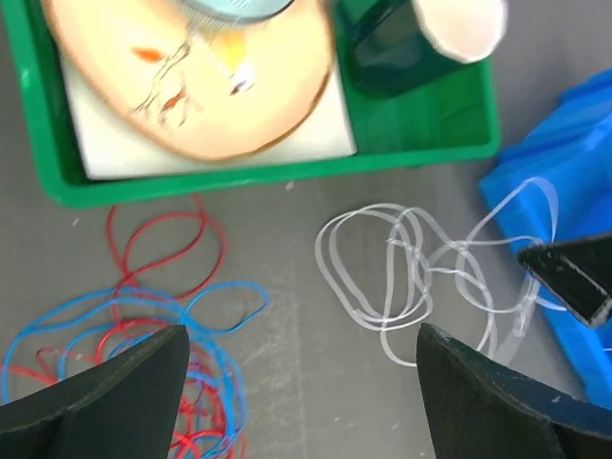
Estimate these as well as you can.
[request] Is the blue bin near [606, 114] sitting left or right of the fingertips? Reply in plain English.
[reply] right
[request] How far is the green plastic tray near [443, 121] from my fingertips? Report lengths in cm. Reply in plain English.
[reply] My estimate: 36.8 cm.
[request] what's the forward distance to the blue bin near [606, 114] from the fingertips along the gripper's pointing direction
Report lengths in cm. Reply in plain English.
[reply] Roughly 29.2 cm.
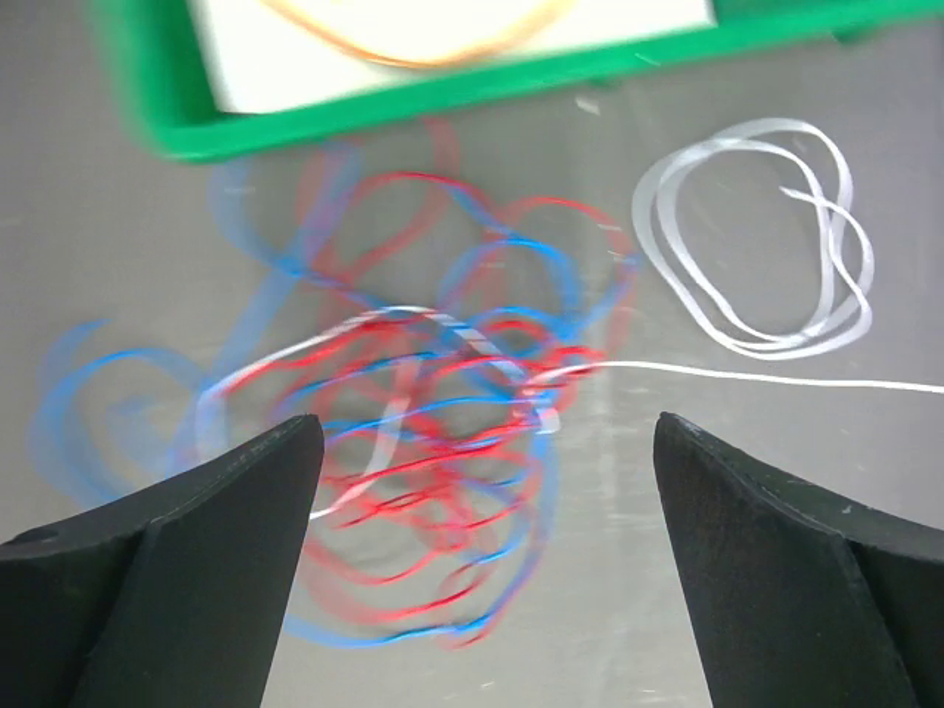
[request] Is the green tray near [149, 37] sitting left or right of the fingertips? Reply in plain English.
[reply] left
[request] what's the forward distance to the green tray near [149, 37] from the fingertips along the gripper's pointing direction
Report lengths in cm. Reply in plain English.
[reply] Roughly 13.3 cm.
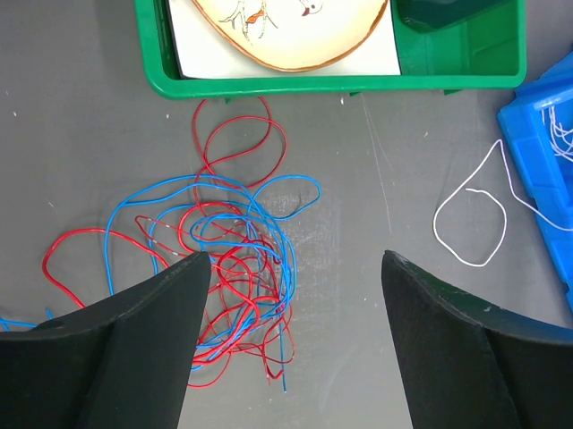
[request] Is the green plastic tray near [478, 53] sitting left or right of the fingertips? Reply in plain English.
[reply] right
[request] what's the forward distance to the green plastic tray near [478, 53] from the fingertips along the gripper's pointing direction
Report lengths in cm. Reply in plain English.
[reply] Roughly 31.3 cm.
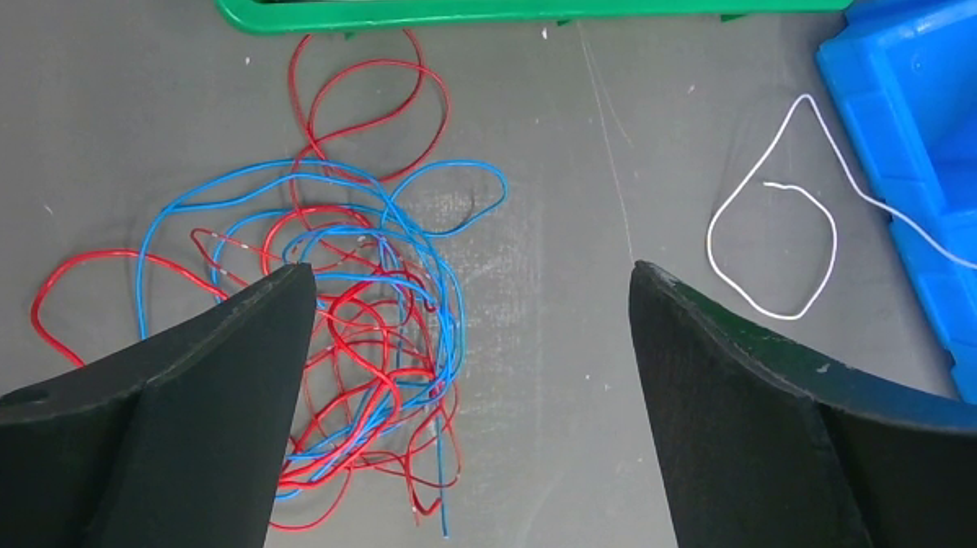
[request] Is the blue bin near [891, 88] sitting left or right of the fingertips? Reply in plain English.
[reply] right
[request] what's the forward distance to the blue bin near [891, 88] from the fingertips along the gripper's pointing direction
Report lengths in cm. Reply in plain English.
[reply] Roughly 24.0 cm.
